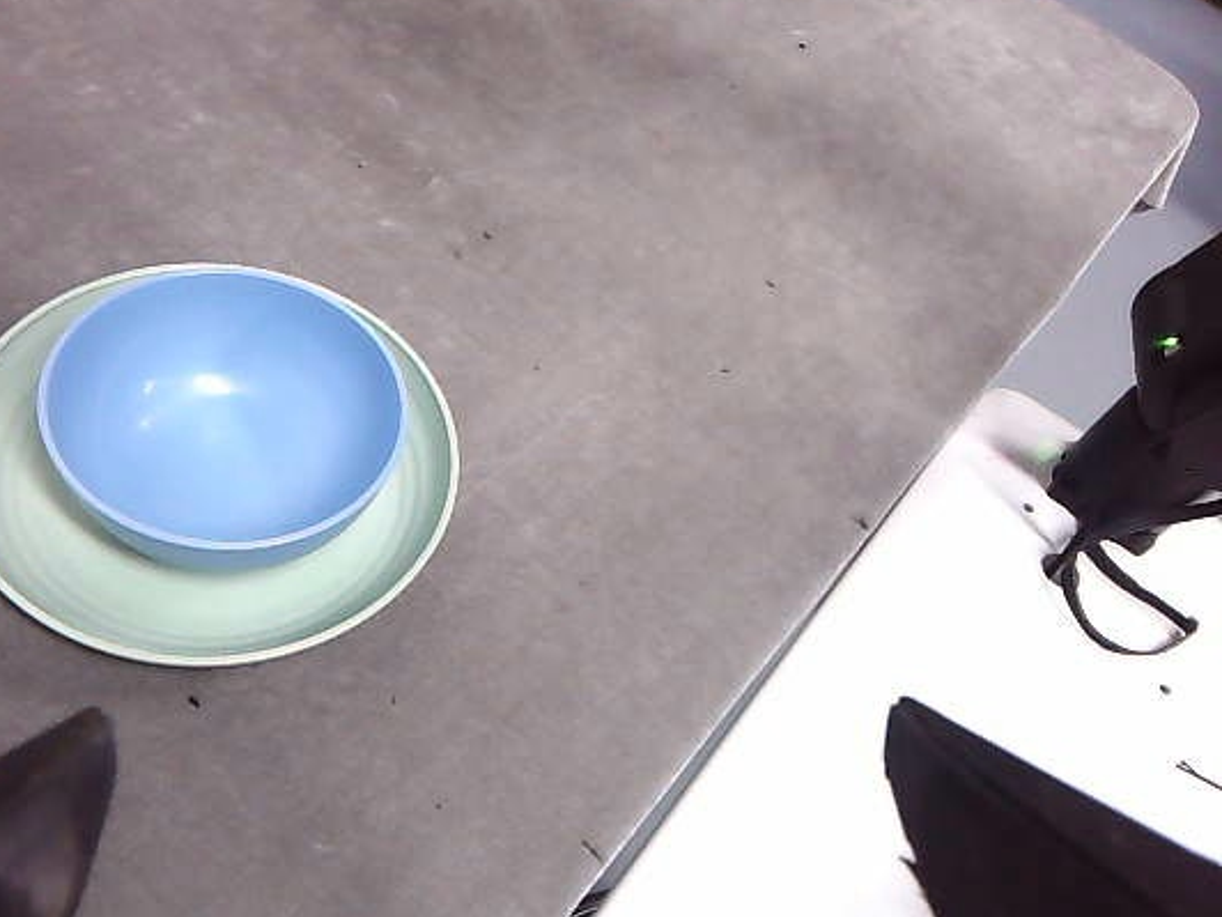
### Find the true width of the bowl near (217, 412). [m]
Around 0.141m

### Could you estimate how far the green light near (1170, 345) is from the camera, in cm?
Around 46.7cm

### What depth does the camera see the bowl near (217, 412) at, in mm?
Around 456mm

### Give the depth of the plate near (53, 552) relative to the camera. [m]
Around 0.406m

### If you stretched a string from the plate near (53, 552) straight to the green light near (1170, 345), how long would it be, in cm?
Around 48.3cm

